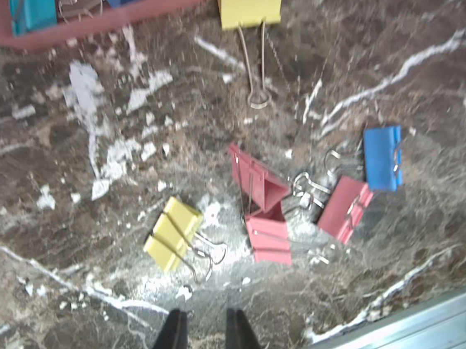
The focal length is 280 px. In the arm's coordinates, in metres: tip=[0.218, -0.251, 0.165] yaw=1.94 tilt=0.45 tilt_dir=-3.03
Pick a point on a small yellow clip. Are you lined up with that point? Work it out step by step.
Small yellow clip: at (173, 232)
Spot straight below the gripper: (187, 224)
Gap right in the image ≈ -0.012 m
Gap up in the image ≈ -0.006 m
Image right, in the arm's axes = (cos(yaw), sin(yaw)) = (cos(1.94), sin(1.94)) = (-0.361, 0.933)
Image up, in the arm's axes = (-sin(yaw), cos(yaw)) = (-0.933, -0.361)
Move = gap right × image right + gap up × image up = -0.012 × (-0.361, 0.933) + (-0.006) × (-0.933, -0.361) = (0.010, -0.009) m
Target = tip + move = (0.218, -0.251) + (0.010, -0.009) = (0.228, -0.260) m
Distance to move = √(0.010² + (-0.009)²) = 0.013 m
Lined up (within 0.02 m)? 0.013 < 0.02, so yes
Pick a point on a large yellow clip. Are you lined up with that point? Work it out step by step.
Large yellow clip: at (252, 1)
Spot straight below the gripper: (187, 224)
Gap right in the image ≈ 0.053 m
Gap up in the image ≈ 0.171 m
Image right, in the arm's axes = (cos(yaw), sin(yaw)) = (cos(1.94), sin(1.94)) = (-0.361, 0.933)
Image up, in the arm's axes = (-sin(yaw), cos(yaw)) = (-0.933, -0.361)
Move = gap right × image right + gap up × image up = 0.053 × (-0.361, 0.933) + 0.171 × (-0.933, -0.361) = (-0.179, -0.012) m
Target = tip + move = (0.218, -0.251) + (-0.179, -0.012) = (0.039, -0.263) m
Distance to move = √((-0.179)² + (-0.012)²) = 0.179 m
Lined up (within 0.02 m)? 0.179 ≥ 0.02, so no
